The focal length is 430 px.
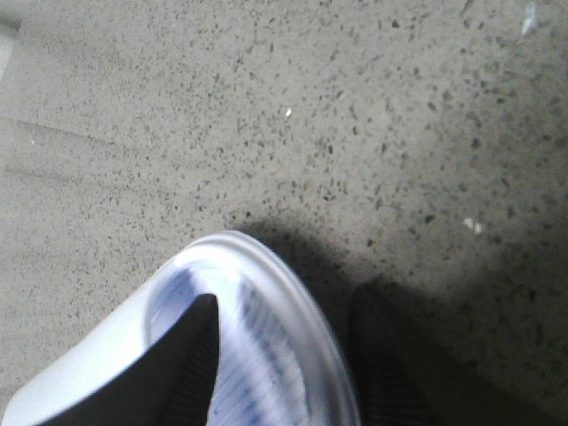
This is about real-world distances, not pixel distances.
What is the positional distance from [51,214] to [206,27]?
0.638 ft

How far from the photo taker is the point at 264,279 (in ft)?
0.44

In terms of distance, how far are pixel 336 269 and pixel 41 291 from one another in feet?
0.85

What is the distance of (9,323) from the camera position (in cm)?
35.2

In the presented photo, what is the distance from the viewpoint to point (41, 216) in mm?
329

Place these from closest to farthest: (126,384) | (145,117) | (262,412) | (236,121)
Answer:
1. (126,384)
2. (262,412)
3. (236,121)
4. (145,117)

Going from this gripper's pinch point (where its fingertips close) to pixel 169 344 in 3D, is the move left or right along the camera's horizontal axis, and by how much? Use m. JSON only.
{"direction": "left", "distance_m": 0.024}

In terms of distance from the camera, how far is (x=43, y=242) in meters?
0.32

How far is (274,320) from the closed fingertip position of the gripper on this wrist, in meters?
0.01

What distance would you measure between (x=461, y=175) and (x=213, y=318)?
0.07 m

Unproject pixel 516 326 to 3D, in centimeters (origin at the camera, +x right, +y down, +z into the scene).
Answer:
(5.4, 2.9, 10.3)

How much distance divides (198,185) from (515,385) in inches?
5.60

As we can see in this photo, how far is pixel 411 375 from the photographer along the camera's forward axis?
73 millimetres

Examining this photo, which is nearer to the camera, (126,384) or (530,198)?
(126,384)

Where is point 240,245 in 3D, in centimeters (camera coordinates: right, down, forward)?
(-1.6, 1.4, 14.6)

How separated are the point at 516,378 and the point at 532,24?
85mm

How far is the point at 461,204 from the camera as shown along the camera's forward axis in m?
0.12

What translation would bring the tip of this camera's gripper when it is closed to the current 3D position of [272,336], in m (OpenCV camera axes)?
(-0.005, 0.008, 0.012)

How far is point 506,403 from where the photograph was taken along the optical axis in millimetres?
64

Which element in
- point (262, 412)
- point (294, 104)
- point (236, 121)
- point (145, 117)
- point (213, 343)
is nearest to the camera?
point (213, 343)

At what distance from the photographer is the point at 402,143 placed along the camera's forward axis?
12.9cm

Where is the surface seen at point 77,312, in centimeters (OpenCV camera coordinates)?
(-12.8, 6.6, 26.7)

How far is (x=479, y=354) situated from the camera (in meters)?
0.11

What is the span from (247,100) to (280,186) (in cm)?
4.3

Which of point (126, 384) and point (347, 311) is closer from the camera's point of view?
point (126, 384)

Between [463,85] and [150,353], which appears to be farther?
[463,85]

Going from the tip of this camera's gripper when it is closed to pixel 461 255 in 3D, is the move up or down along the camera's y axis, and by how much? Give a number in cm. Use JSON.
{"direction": "up", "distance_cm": 1.9}
